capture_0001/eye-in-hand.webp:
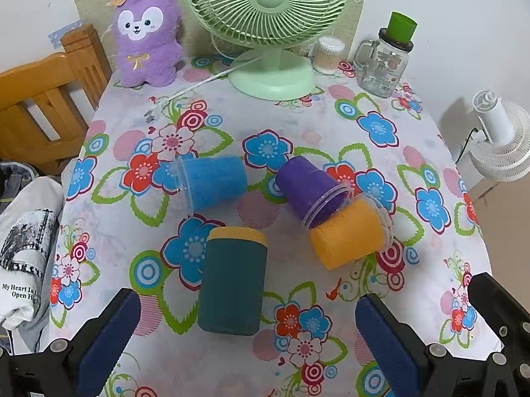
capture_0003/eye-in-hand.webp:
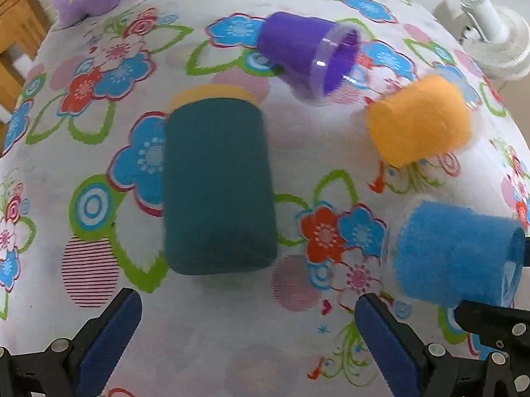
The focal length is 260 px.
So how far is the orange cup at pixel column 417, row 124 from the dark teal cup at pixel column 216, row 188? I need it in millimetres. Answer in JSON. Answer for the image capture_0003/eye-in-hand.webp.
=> {"estimate_mm": 146}
